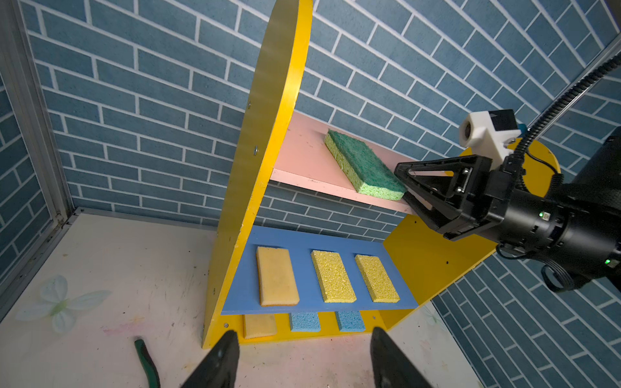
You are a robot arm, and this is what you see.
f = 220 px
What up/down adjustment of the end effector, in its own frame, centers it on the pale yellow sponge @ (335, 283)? Down: 10.3 in
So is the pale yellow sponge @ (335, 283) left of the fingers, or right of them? Right
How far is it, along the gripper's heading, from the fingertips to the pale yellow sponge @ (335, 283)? About 11.9 in
